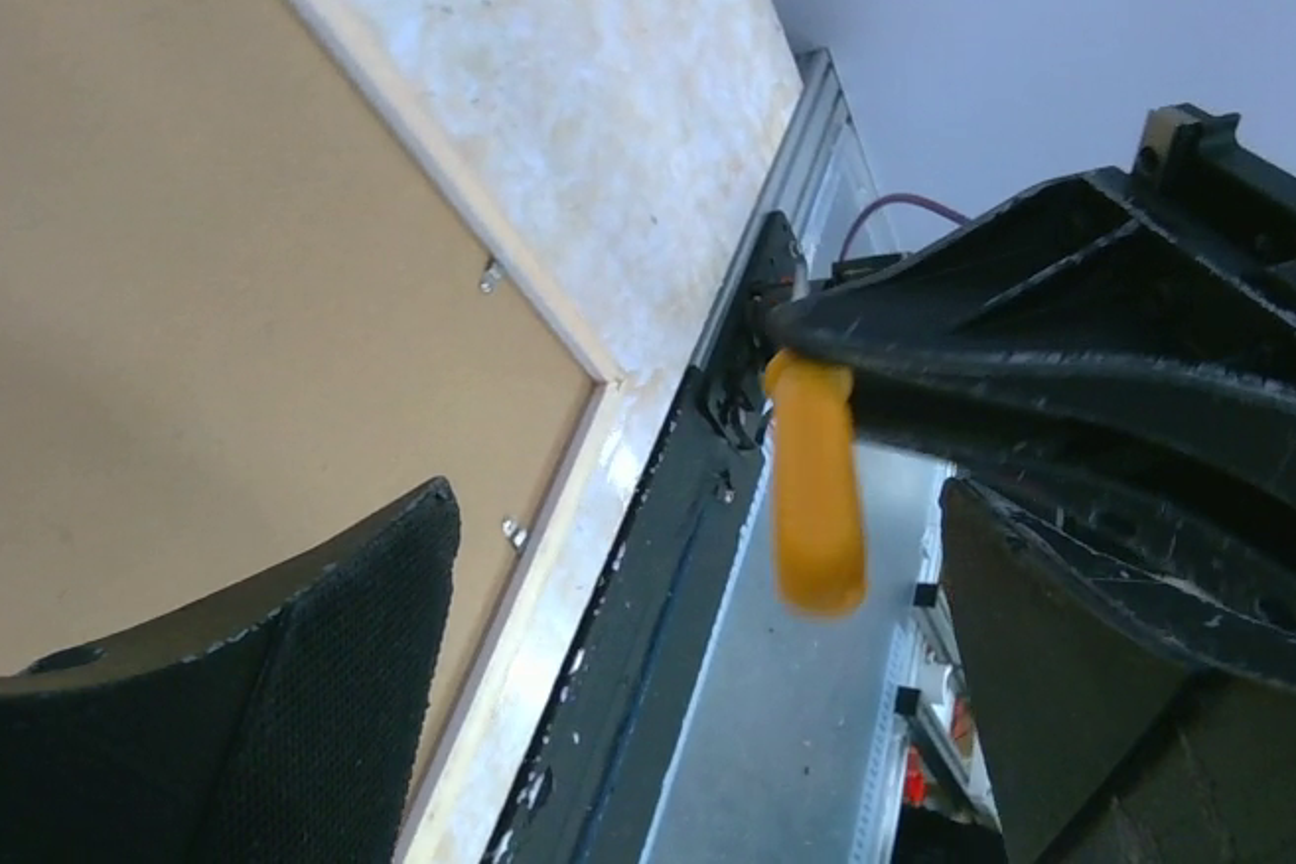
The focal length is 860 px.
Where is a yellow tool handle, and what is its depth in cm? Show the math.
Pixel: (817, 494)
Endpoints: (776, 484), (855, 479)
Apparent size = √((855 - 776)² + (484 - 479)²) = 79 px
True size ≈ 1.4 cm
Depth = focal length × true size / apparent size = 860 × 1.4 / 79 = 15.2 cm
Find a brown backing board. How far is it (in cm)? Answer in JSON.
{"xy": [184, 346], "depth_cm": 27.2}
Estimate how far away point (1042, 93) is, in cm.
75.9
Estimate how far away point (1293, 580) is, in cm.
15.2
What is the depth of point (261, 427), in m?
0.294
